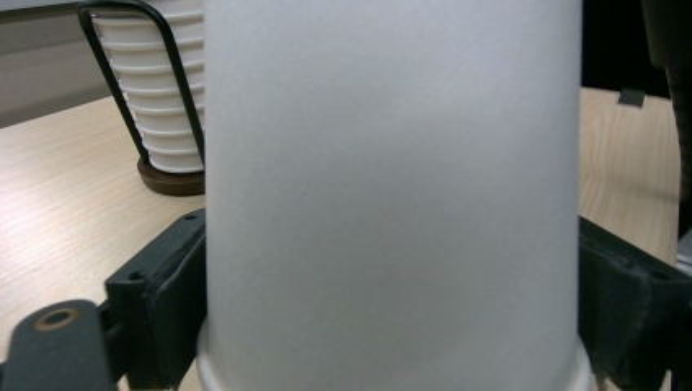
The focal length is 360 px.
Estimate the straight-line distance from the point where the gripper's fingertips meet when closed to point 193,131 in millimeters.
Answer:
182

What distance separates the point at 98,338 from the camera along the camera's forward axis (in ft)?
0.185

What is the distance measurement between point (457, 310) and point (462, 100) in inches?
1.21

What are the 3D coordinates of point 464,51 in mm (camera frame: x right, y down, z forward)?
(16, -20, 48)

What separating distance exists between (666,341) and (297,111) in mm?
74

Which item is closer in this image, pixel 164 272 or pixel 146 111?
pixel 164 272

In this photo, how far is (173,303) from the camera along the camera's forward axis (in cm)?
6.8

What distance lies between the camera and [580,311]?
7.2 centimetres

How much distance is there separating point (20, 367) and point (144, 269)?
0.069 feet

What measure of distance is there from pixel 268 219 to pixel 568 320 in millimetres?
58

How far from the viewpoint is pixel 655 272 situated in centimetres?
6.1

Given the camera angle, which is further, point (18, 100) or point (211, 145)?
point (18, 100)

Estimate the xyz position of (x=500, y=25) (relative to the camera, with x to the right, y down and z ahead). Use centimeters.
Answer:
(2.1, -2.4, 4.9)

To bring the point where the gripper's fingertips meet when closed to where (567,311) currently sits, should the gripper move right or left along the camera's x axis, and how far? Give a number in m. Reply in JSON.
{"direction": "right", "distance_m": 0.031}

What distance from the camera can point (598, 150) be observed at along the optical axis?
29.0 centimetres

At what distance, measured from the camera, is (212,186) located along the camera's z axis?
6.5cm

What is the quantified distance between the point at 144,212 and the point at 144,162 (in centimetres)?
5.1

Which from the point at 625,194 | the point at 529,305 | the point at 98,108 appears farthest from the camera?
the point at 98,108

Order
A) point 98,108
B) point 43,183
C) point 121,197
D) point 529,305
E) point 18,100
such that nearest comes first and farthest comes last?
point 529,305 → point 121,197 → point 43,183 → point 98,108 → point 18,100

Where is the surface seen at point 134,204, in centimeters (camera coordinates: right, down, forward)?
(-15.7, 0.6, 26.2)

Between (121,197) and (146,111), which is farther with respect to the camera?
(121,197)

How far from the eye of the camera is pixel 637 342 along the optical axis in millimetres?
62

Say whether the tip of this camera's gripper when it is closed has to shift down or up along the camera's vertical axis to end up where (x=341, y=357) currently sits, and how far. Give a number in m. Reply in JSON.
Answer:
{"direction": "down", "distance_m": 0.018}

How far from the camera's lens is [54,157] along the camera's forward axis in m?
0.335

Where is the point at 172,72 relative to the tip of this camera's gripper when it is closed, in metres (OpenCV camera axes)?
(-0.120, -0.086, 0.111)

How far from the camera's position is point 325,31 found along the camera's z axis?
0.047m

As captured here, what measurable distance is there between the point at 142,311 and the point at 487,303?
2.32 inches
